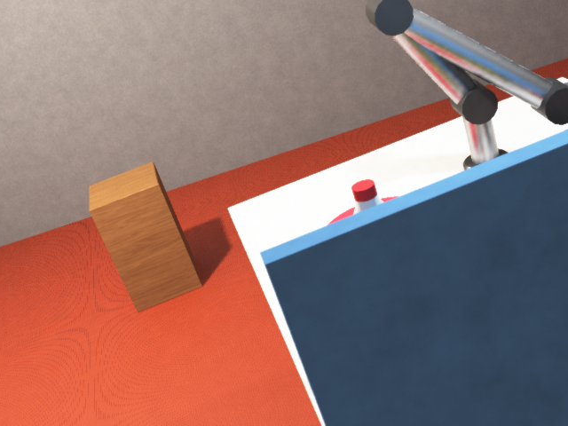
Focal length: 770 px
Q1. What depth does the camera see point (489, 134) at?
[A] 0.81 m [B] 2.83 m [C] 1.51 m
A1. C

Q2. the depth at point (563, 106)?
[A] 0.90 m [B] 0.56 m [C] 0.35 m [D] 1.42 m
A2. D

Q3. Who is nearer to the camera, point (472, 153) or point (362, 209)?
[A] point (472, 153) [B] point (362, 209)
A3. B

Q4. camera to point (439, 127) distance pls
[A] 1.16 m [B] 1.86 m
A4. B

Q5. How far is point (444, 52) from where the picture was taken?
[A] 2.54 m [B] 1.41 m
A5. B

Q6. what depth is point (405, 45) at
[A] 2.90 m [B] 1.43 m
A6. B

